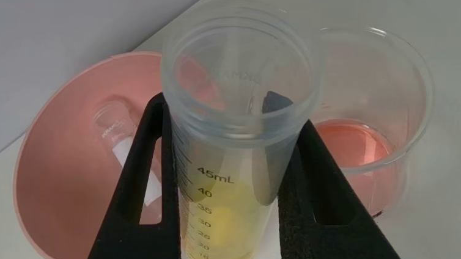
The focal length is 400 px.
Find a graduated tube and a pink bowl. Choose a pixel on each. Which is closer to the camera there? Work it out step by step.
Graduated tube: at (222, 206), depth ≈ 10.9 cm
Pink bowl: at (57, 188), depth ≈ 28.9 cm
Comparison: 10.9 < 28.9
Answer: graduated tube
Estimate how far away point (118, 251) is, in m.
0.074
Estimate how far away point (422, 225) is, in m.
0.243
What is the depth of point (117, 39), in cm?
37.3
